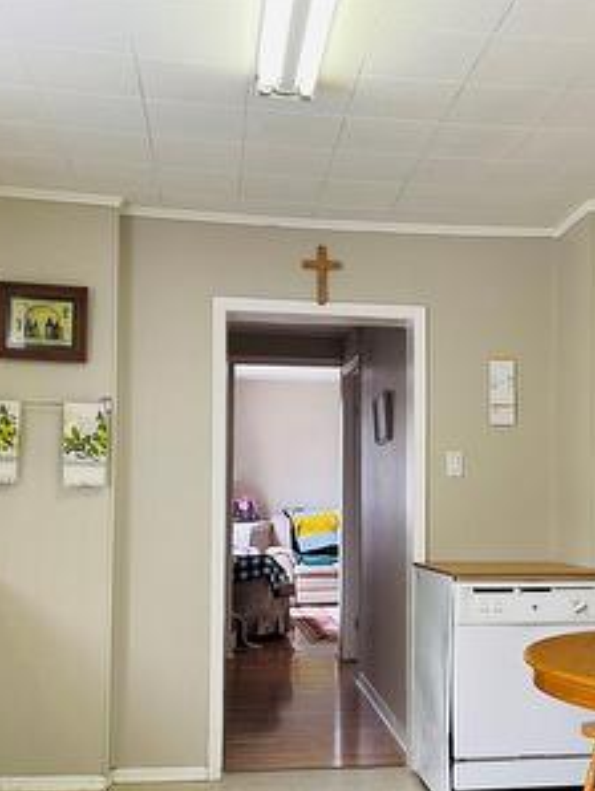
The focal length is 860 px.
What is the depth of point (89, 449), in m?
3.434
